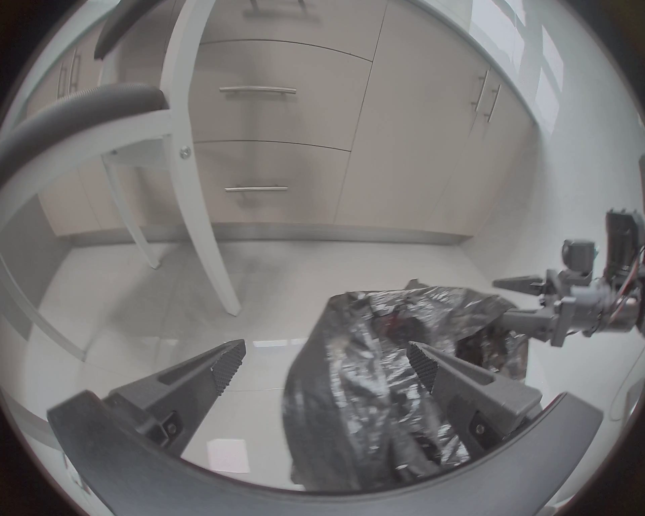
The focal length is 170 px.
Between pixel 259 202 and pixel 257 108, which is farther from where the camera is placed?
pixel 259 202

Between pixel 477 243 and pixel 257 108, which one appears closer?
pixel 257 108

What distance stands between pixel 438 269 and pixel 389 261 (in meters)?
0.24

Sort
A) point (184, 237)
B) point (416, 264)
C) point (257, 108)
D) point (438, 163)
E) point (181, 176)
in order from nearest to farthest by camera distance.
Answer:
1. point (181, 176)
2. point (257, 108)
3. point (438, 163)
4. point (184, 237)
5. point (416, 264)

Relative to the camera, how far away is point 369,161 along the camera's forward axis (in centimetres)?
41.5

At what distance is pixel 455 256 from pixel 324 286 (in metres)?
0.74

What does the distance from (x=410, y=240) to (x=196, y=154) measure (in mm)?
842

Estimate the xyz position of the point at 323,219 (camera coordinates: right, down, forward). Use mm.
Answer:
(3, -119, 521)

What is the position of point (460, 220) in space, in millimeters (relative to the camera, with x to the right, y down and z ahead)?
(609, -167, 635)

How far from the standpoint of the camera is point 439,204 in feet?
1.82

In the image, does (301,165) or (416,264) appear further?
(416,264)

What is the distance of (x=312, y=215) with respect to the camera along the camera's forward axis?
1.653ft

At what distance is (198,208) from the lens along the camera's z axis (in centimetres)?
19.7

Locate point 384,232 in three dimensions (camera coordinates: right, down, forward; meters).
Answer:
(0.258, -0.105, 0.690)

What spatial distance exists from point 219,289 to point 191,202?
18.7 centimetres

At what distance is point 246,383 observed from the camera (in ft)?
0.93

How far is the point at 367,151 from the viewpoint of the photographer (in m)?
0.39

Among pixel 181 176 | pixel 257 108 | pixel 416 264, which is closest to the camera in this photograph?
pixel 181 176

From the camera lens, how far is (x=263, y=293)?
0.45m

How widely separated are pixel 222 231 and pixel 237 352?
56.2 centimetres

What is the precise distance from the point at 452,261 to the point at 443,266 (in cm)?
10.5

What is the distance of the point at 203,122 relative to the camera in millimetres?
271

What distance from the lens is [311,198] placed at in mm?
465
